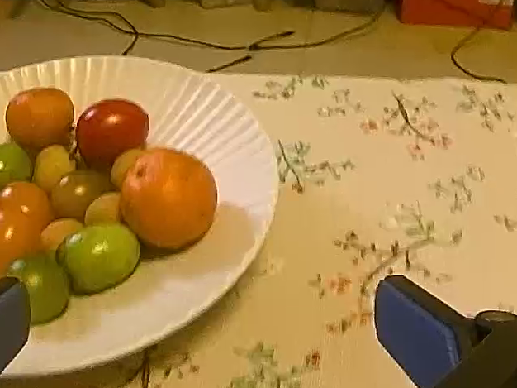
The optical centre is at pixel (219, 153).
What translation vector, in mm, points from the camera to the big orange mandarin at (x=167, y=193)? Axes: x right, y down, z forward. (-14, 21, 250)
